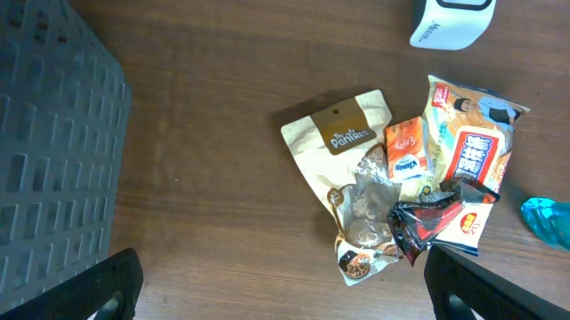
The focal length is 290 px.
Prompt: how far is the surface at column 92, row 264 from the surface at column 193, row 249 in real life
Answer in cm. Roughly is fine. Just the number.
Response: 12

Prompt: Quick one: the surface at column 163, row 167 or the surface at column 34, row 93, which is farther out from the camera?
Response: surface at column 163, row 167

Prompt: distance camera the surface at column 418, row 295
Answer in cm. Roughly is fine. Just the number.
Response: 39

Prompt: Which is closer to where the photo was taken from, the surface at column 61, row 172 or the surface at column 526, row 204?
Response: surface at column 61, row 172

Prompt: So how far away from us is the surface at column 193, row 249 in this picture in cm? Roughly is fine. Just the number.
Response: 38

